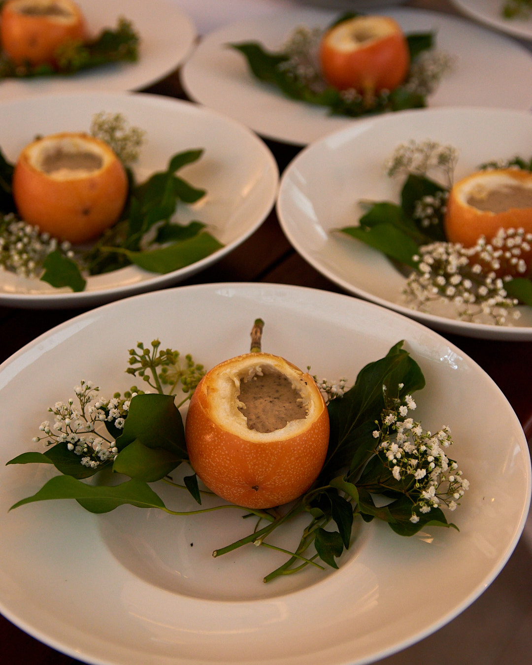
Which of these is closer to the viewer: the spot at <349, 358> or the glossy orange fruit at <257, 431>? The glossy orange fruit at <257, 431>
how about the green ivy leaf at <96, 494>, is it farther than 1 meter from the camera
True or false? False
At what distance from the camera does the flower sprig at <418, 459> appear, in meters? 0.457 meters
